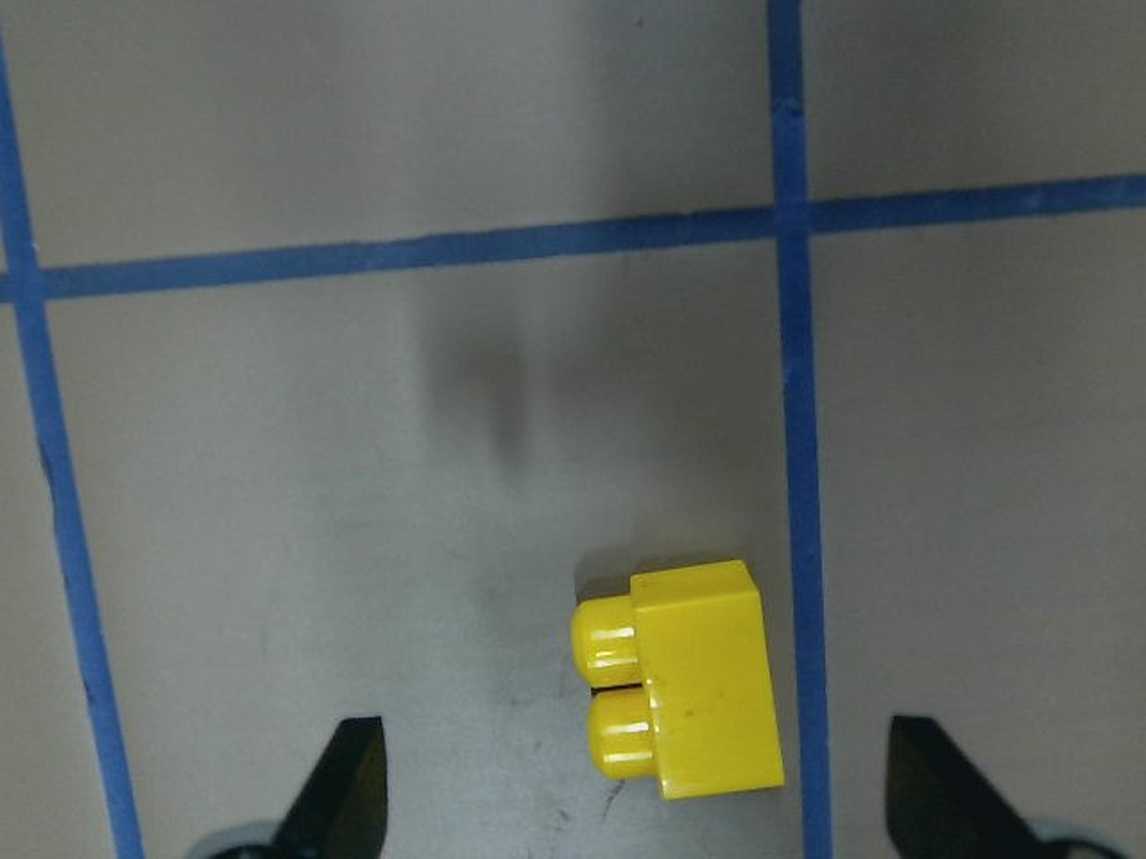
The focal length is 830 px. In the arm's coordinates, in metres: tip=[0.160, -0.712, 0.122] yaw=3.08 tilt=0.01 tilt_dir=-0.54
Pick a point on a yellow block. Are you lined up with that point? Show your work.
Yellow block: at (693, 729)
Where the gripper would land: (622, 583)
Gap right in the picture ≈ 0.020 m
Gap up in the picture ≈ -0.041 m
Picture right, in the arm's axes = (cos(yaw), sin(yaw)) = (cos(3.08), sin(3.08)) = (-0.998, 0.062)
Picture up, in the arm's axes = (-sin(yaw), cos(yaw)) = (-0.062, -0.998)
Move = gap right × picture right + gap up × picture up = 0.020 × (-0.998, 0.062) + (-0.041) × (-0.062, -0.998) = (-0.017, 0.042) m
Target = tip + move = (0.160, -0.712) + (-0.017, 0.042) = (0.143, -0.670) m
Distance to move = √((-0.017)² + 0.042²) = 0.045 m
Lined up (within 0.02 m)? 0.045 ≥ 0.02, so no
